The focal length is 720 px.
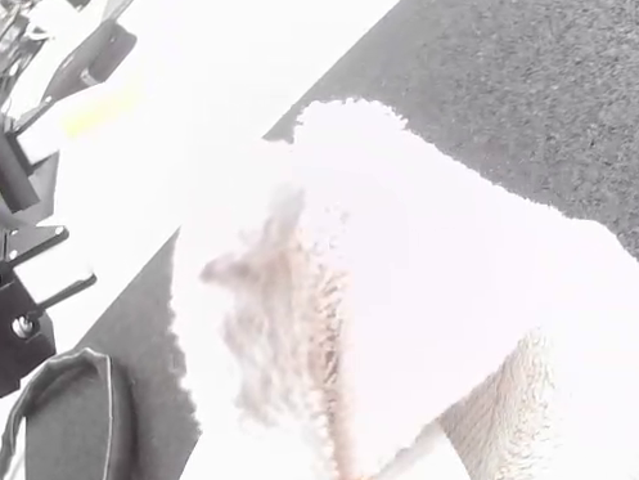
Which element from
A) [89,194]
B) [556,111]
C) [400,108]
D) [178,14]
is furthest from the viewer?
[178,14]

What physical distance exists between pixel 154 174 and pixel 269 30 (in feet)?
0.46

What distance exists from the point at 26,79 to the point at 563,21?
1568 mm

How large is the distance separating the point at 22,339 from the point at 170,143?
352 mm

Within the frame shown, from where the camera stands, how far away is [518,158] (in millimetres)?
256

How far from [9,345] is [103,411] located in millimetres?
190

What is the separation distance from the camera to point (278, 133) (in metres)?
0.41

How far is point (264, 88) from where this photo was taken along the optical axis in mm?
464

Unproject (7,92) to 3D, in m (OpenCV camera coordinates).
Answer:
(-0.853, -0.411, 1.731)

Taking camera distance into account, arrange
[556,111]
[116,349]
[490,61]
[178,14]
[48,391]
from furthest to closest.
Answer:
[178,14]
[48,391]
[116,349]
[490,61]
[556,111]

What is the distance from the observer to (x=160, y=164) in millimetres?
529

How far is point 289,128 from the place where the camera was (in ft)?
1.31

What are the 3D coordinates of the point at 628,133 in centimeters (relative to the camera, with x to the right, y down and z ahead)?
(10.7, -3.8, 22.3)

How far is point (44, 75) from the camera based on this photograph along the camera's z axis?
4.416 feet

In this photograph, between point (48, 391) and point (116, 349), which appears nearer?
point (116, 349)

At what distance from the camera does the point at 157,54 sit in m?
0.72

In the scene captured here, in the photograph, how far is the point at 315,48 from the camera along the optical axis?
440 millimetres

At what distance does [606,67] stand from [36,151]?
0.790ft

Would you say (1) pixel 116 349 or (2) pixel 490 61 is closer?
(2) pixel 490 61

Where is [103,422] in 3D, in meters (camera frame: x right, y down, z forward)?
(-0.122, 0.102, 0.373)

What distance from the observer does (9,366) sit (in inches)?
8.07

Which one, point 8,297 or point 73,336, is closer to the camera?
point 8,297

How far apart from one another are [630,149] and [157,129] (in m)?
0.44
